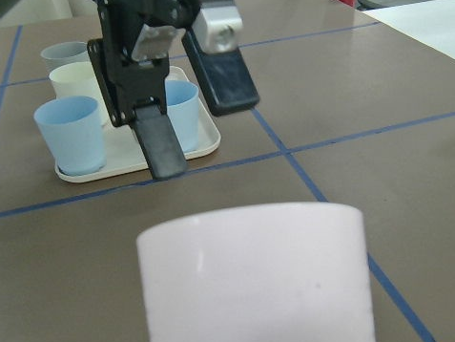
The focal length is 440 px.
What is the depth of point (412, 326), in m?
0.361
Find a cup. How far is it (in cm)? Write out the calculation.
Pixel: (69, 119)
Edge pixels: (63, 97), (76, 174)
Size in pixels = sqrt((76 - 63)^2 + (174 - 97)^2) = 78 px
Actual size: about 9.3 cm
Depth = focal length * actual size / size in pixels = 440 * 9.3 / 78 = 52.5 cm
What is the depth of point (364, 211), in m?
0.465
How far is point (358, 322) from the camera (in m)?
0.125
